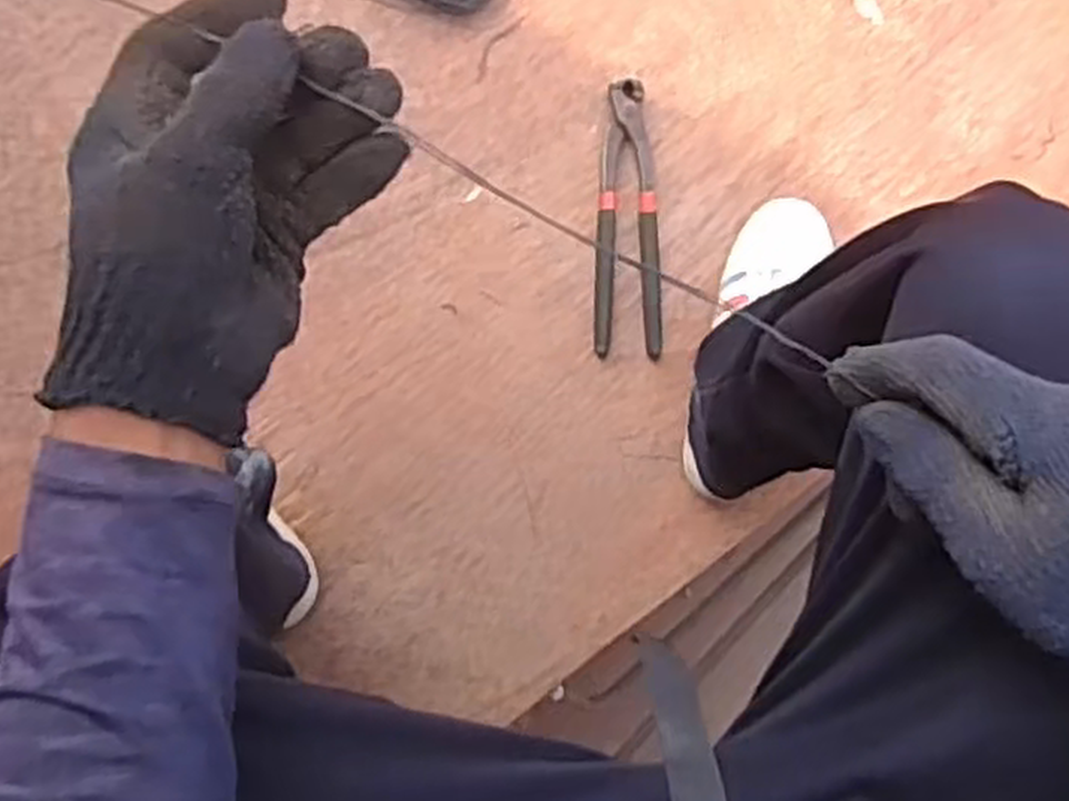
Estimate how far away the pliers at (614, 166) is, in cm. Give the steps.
Edge pixels: (609, 84), (609, 357)
Physical size across the view ≈ 21.8 cm
Apparent size = 357 − 84 = 273 px
Focal length ≈ 1060 px
Distance = focal length × physical size / apparent size = 1060 × 21.8 / 273 = 84.6 cm
